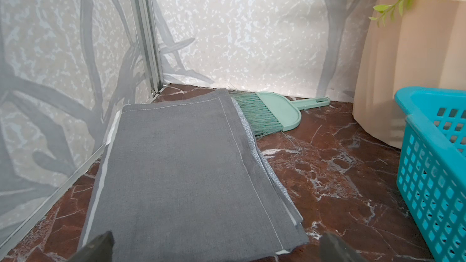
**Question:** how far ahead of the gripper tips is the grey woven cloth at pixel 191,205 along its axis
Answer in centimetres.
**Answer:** 10.2

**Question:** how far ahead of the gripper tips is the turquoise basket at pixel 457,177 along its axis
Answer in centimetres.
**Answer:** 4.8

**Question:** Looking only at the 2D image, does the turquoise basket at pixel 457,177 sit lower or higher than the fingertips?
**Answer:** Higher.

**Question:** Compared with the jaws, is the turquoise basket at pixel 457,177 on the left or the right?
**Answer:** right

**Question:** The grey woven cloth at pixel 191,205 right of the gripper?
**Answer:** No.

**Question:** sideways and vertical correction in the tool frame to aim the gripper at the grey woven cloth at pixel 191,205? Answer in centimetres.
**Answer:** left: 2.4, down: 8.5

